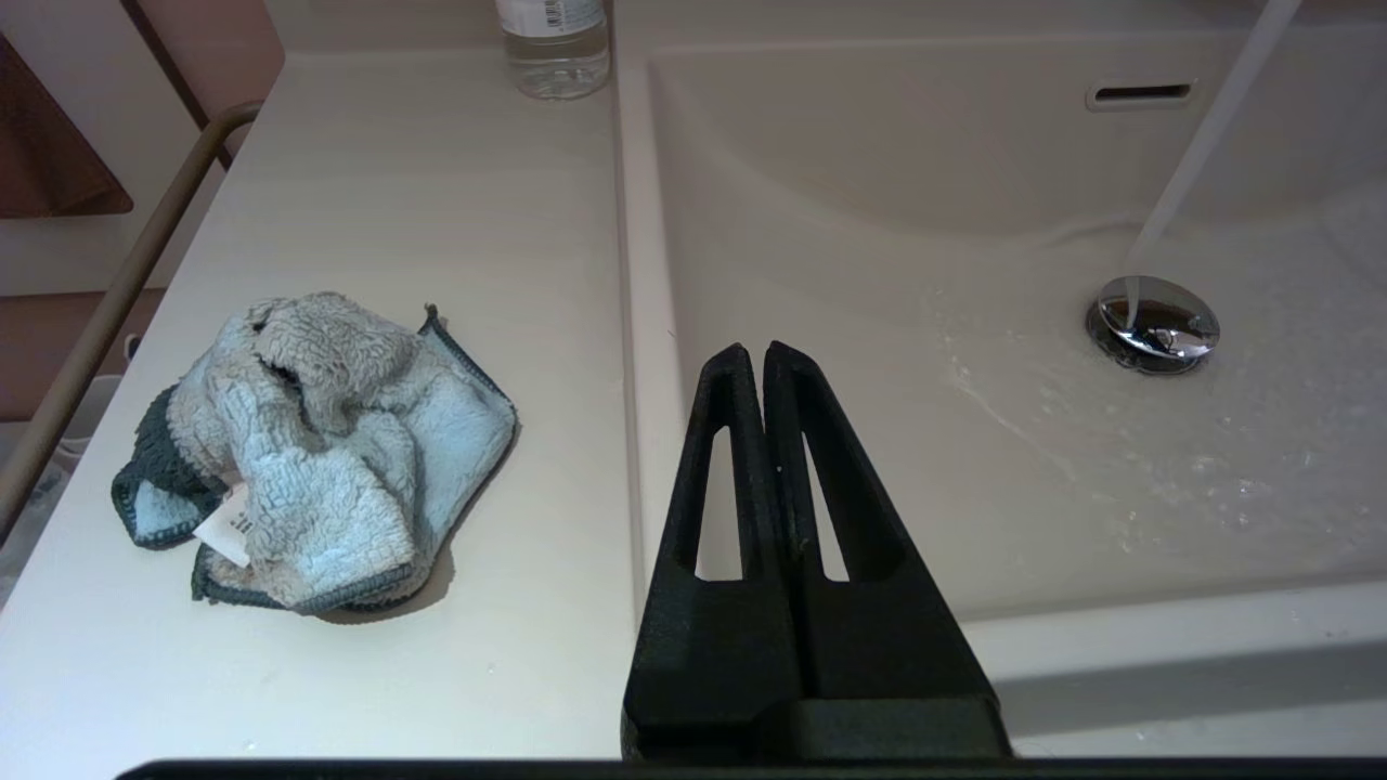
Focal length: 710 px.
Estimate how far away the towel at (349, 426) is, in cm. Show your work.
True span ≈ 14.3 cm
Edges: (193, 596), (442, 326)
Span in the image = √((442 − 193)² + (596 − 326)²) = 367 px
Distance from the camera = focal length × true span / span in the image = 710 × 14.3 / 367 = 27.7 cm
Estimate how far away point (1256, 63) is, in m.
0.414
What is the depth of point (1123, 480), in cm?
32.2
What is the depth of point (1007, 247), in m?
0.440
